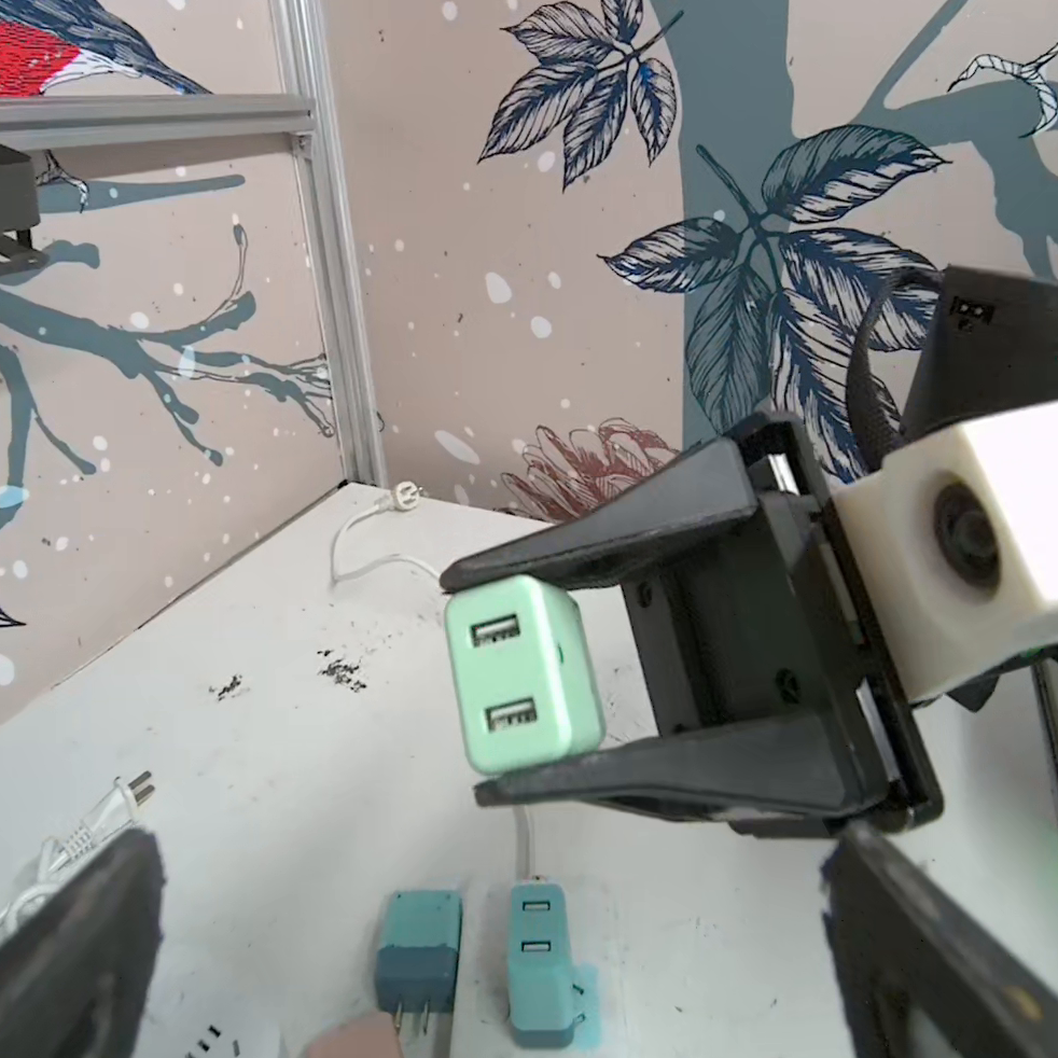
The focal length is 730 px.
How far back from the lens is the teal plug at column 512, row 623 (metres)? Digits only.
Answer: 0.17
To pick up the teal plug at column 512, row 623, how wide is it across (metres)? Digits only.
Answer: 0.03
